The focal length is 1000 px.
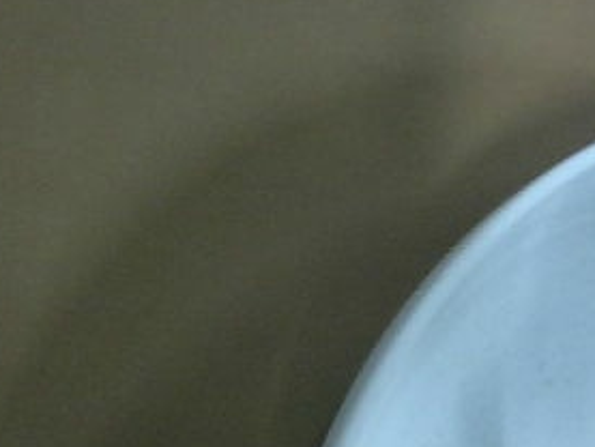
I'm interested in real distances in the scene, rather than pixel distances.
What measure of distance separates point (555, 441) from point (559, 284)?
0.035 m

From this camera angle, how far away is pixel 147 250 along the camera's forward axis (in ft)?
0.536

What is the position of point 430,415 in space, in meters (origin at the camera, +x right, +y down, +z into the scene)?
(0.025, 0.036, 0.184)

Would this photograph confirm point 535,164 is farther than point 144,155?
Yes

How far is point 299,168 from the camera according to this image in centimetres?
17.4

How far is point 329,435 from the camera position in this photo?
0.183 meters

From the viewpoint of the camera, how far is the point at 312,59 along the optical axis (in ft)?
0.565

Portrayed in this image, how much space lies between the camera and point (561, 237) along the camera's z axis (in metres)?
0.189

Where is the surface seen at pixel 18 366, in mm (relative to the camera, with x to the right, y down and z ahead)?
(-44, 22, 156)

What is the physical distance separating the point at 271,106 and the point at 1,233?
4.9 centimetres

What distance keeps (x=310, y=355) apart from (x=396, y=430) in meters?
0.021

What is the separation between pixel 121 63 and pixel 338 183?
4.4 centimetres

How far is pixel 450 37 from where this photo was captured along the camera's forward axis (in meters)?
0.185

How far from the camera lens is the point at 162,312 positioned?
16.6 centimetres

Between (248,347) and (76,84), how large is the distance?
0.054 meters

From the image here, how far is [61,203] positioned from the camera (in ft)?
0.511

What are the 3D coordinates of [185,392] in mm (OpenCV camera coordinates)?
(-19, 29, 170)

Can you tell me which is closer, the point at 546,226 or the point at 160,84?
the point at 160,84

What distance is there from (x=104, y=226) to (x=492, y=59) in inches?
3.18

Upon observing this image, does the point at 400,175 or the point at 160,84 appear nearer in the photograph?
the point at 160,84

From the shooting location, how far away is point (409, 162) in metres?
0.185
